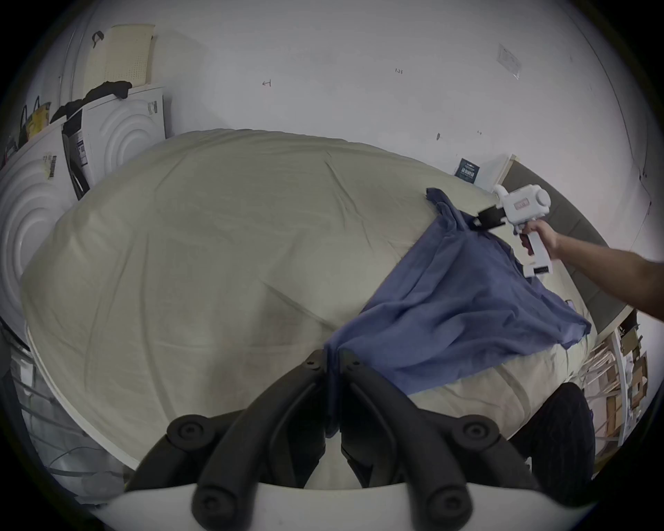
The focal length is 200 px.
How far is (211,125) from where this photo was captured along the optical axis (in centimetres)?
79.1

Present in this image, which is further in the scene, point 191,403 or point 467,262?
point 467,262

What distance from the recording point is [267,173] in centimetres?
41.1

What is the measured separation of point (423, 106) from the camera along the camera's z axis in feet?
2.47

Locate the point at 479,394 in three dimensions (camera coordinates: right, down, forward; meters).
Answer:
(0.186, 0.162, 0.165)

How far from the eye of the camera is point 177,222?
253 millimetres

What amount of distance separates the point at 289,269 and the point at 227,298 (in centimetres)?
8.2

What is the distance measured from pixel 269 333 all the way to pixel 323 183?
1.152 feet

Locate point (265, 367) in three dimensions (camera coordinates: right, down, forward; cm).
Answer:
(-6.1, 9.2, 15.8)

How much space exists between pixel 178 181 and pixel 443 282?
0.57 metres

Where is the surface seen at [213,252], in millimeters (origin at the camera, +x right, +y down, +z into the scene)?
(-158, -19, 231)

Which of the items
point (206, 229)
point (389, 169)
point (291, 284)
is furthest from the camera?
point (389, 169)

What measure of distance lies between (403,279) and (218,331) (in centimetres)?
23.6

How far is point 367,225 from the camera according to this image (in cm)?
33.7

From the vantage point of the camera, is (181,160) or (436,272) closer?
(436,272)

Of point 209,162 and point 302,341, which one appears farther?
point 209,162

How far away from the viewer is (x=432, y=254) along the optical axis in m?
0.30

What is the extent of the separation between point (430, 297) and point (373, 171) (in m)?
0.46

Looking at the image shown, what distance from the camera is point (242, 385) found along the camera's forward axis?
0.14 meters

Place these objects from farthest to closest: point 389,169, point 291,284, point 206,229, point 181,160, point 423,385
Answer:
1. point 389,169
2. point 181,160
3. point 206,229
4. point 291,284
5. point 423,385

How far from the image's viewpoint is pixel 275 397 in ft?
0.20

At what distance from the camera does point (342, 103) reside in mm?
775

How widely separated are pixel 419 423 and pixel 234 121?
4.142 feet
